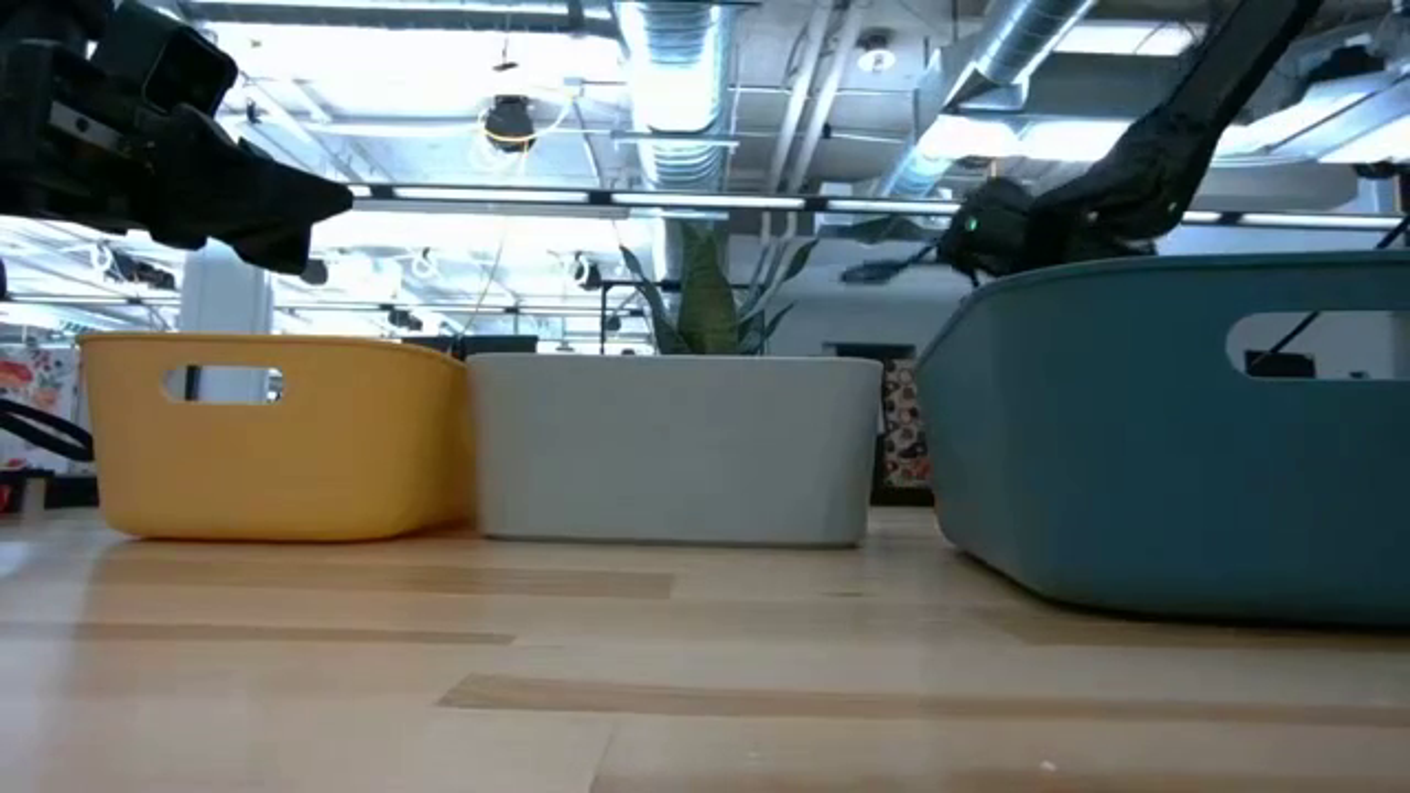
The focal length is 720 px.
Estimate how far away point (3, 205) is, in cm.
36.7
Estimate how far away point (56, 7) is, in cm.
37.6
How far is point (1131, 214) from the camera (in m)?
0.492
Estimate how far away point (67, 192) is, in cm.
29.9
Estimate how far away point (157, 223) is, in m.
0.375
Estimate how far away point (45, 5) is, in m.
0.372
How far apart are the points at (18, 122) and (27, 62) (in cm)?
2.4
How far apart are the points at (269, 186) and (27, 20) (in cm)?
15.1
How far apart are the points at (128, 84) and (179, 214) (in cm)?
7.4
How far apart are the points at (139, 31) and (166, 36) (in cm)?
1.3
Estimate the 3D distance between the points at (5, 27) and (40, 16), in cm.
1.7
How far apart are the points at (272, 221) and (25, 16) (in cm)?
15.5
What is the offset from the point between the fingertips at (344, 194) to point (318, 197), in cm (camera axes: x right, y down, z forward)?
-1.0, 0.3, -0.7
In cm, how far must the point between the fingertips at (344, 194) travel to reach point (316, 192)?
1.3
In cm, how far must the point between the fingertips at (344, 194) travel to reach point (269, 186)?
3.4
